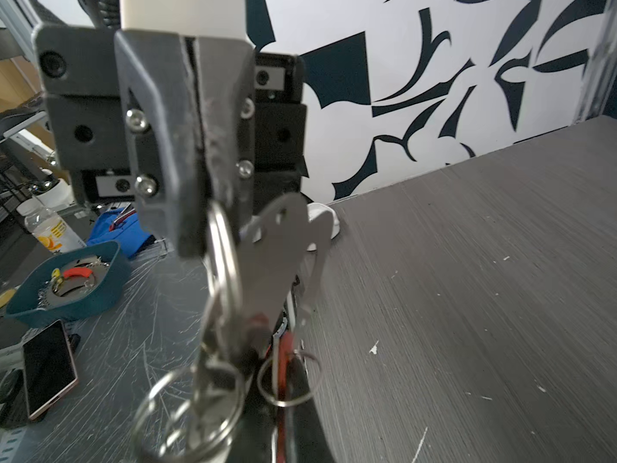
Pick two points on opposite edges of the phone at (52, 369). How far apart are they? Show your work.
Physical span: about 9.7 cm
Edge pixels: (23, 373), (75, 366)
Span in the image = sqrt((75 - 23)^2 + (373 - 366)^2) = 52 px
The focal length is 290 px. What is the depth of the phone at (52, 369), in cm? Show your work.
Distance from the camera = focal length * physical span / span in the image = 290 * 9.7 / 52 = 54.1 cm
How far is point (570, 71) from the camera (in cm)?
61.9
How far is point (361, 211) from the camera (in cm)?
61.3
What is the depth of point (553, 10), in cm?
55.3
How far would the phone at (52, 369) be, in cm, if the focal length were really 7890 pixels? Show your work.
Distance from the camera = focal length * physical span / span in the image = 7890 * 9.7 / 52 = 1471.8 cm
